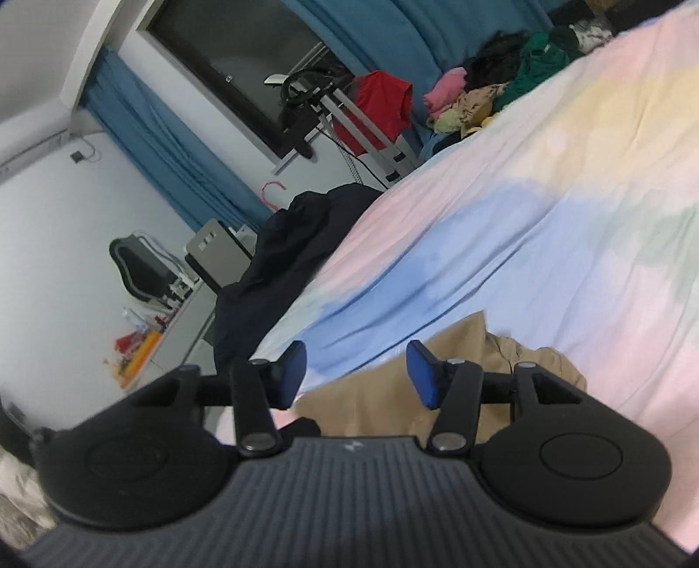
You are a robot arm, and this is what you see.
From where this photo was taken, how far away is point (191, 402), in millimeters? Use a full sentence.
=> The distance from the camera to point (191, 402) is 69 millimeters.
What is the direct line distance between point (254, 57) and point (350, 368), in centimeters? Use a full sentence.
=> Point (254, 57) and point (350, 368) sit about 181.2 centimeters from each other.
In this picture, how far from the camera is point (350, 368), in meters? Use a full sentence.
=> Point (350, 368) is at a depth of 0.381 meters.
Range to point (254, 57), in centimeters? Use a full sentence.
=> The camera sees point (254, 57) at a depth of 148.2 centimeters.
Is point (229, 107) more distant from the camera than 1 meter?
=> Yes
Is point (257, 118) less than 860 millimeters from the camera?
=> No
